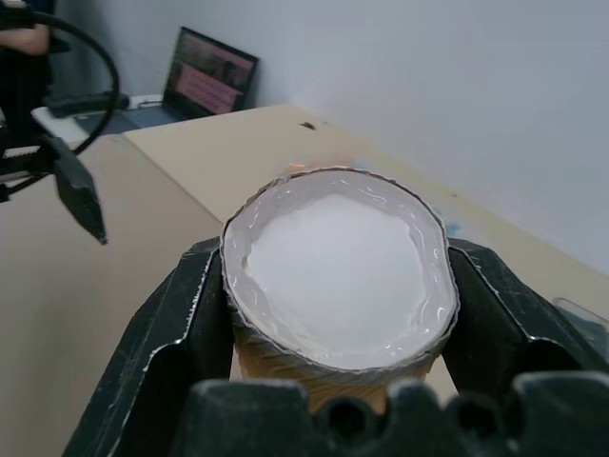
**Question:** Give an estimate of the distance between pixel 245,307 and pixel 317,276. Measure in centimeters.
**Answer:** About 1.7 cm

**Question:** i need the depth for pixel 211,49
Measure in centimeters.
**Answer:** About 97.3 cm

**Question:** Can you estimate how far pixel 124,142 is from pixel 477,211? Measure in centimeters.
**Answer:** About 59.9 cm

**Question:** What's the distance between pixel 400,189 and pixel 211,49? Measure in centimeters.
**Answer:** About 102.0 cm

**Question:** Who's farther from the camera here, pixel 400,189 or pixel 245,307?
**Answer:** Pixel 400,189

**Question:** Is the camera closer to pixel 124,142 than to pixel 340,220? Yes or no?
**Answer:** No

